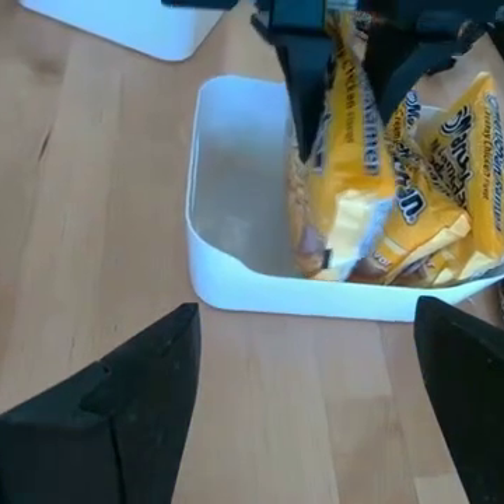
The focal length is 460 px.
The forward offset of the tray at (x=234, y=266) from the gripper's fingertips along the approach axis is 130 millimetres.
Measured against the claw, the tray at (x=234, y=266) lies left.
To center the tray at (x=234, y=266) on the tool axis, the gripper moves 24 millimetres to the left and 39 millimetres down.
